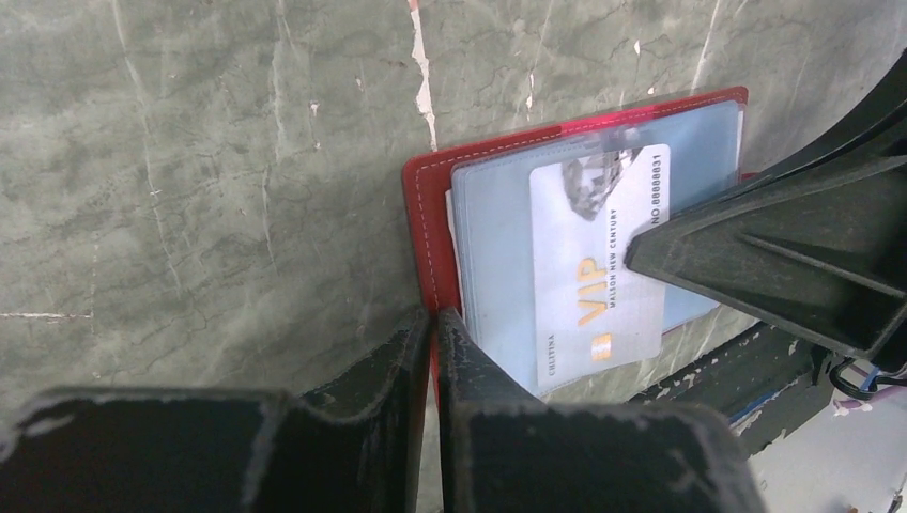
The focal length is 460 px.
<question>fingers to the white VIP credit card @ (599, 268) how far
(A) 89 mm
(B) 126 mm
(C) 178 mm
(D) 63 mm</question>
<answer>D</answer>
